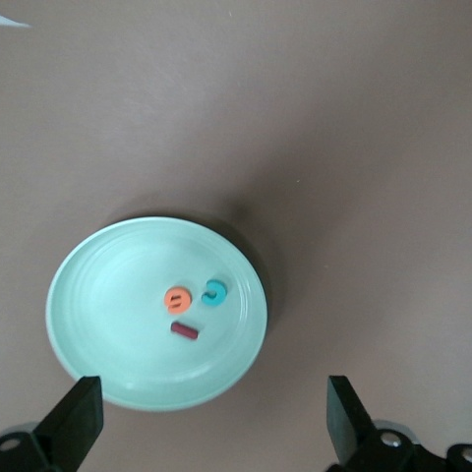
> Sideways and up-down adjustment to point the claw at the green plate seen at x=109, y=285? (in centimeters) Use a full sentence.
In the plane normal to the approach direction, the tool must move to align with the green plate seen at x=109, y=285 by 11.1 centimeters to the left and 0.3 centimeters up.
> How much further along its pointing direction must the tool tip go to reach the level of the green plate seen at x=109, y=285? (in centimeters) Use a full sentence.
Projected onto the approach axis, the distance from the fingertips to the green plate seen at x=109, y=285 comes to 19.0 centimeters.
